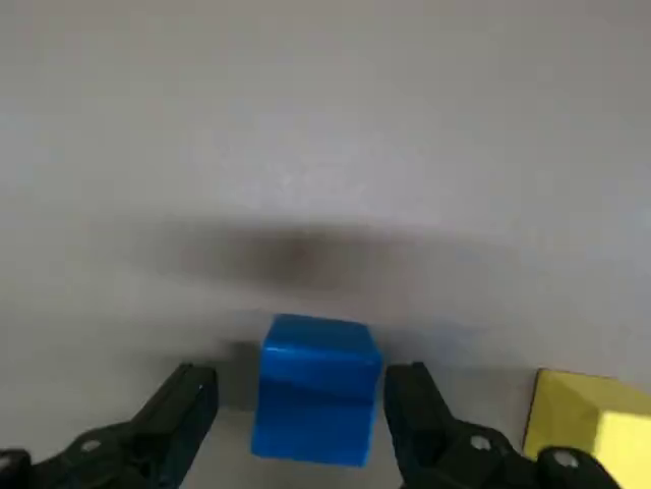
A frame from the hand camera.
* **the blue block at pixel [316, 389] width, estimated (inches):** 2
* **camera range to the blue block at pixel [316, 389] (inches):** 6
